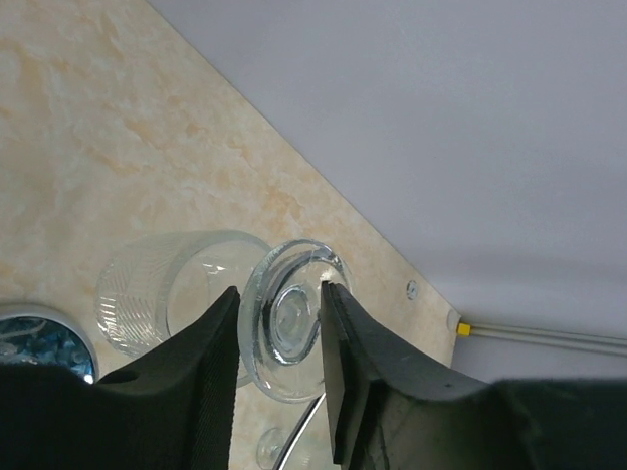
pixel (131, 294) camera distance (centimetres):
46
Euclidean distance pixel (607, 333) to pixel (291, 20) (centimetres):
91
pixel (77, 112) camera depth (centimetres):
41
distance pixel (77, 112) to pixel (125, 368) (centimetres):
42
